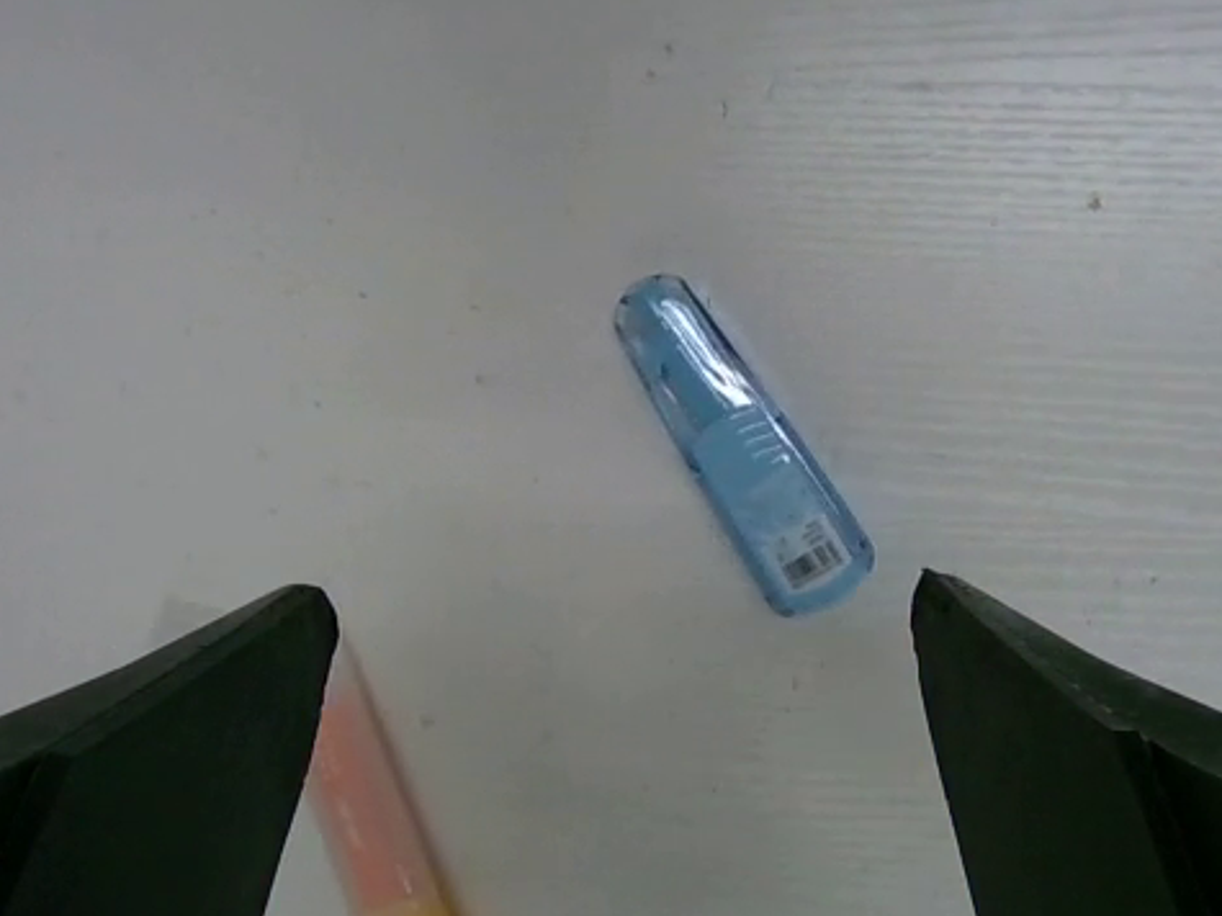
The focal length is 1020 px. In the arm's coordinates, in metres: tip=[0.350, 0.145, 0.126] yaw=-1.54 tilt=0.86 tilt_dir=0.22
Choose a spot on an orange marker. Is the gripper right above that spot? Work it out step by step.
Orange marker: at (400, 901)
Going straight down, the gripper lands at: (723, 532)
Offset right in the picture ≈ -0.085 m
Offset up in the picture ≈ -0.097 m
Picture right, in the arm's axes = (cos(yaw), sin(yaw)) = (cos(-1.54), sin(-1.54)) = (0.031, -1.000)
Picture up, in the arm's axes = (-sin(yaw), cos(yaw)) = (1.000, 0.031)
Move = offset right × picture right + offset up × picture up = -0.085 × (0.031, -1.000) + (-0.097) × (1.000, 0.031) = (-0.100, 0.082) m
New position = tip + move = (0.350, 0.145) + (-0.100, 0.082) = (0.250, 0.227) m
Distance to move = √((-0.100)² + 0.082²) = 0.129 m
Lined up (within 0.02 m)? 0.129 ≥ 0.02, so no
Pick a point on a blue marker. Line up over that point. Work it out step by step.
Blue marker: at (742, 443)
Going straight down, the gripper lands at: (723, 532)
Offset right in the picture ≈ 0.007 m
Offset up in the picture ≈ 0.022 m
Picture right, in the arm's axes = (cos(yaw), sin(yaw)) = (cos(-1.54), sin(-1.54)) = (0.031, -1.000)
Picture up, in the arm's axes = (-sin(yaw), cos(yaw)) = (1.000, 0.031)
Move = offset right × picture right + offset up × picture up = 0.007 × (0.031, -1.000) + 0.022 × (1.000, 0.031) = (0.022, -0.006) m
New position = tip + move = (0.350, 0.145) + (0.022, -0.006) = (0.372, 0.139) m
Distance to move = √(0.022² + (-0.006)²) = 0.023 m
Lined up before the move (within 0.02 m)? 0.023 ≥ 0.02, so no
